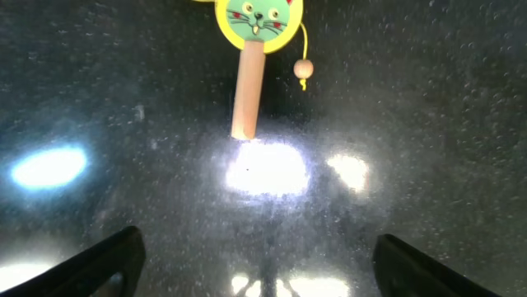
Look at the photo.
- find the forward offset of the hand-drum rattle at column 245, row 91 from the fingertips along the gripper's pointing direction
- 0.075 m
- With depth held fixed, what translation aligns the gripper with the hand-drum rattle at column 245, row 91?
- left by 0.011 m; up by 0.032 m
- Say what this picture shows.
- A toy hand-drum rattle with a cat face and a wooden handle lies on a dark, speckled, shiny surface, with the gripper's fingers at the bottom edge.
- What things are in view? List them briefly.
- A hand-drum rattle, a dark shiny surface, two dark gripper fingers
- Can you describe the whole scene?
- A dark, glossy, speckled surface fills the view, with bright reflections of lights on it. Near the top lies a rattle with a yellow rim, a green cat face, a wooden handle and a wooden bead on a yellow cord, partly cut off by the top edge. Two dark, blurry gripper fingers show at the bottom left and bottom right.
